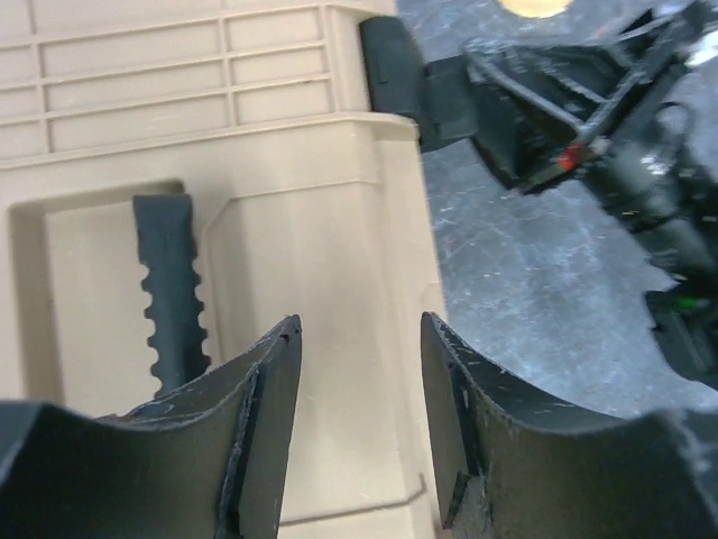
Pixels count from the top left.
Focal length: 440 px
### Check whether the handle located at (172, 294) lies at a greater depth than the surface at (237, 413).
yep

### Report the depth value at the surface at (388, 198). Give it in centimeters.
20.8

### What's the distance from my viewpoint to the surface at (489, 154), in centimeters?
28.5

### From the camera, how far is the surface at (533, 459), in centimeters?
5.1

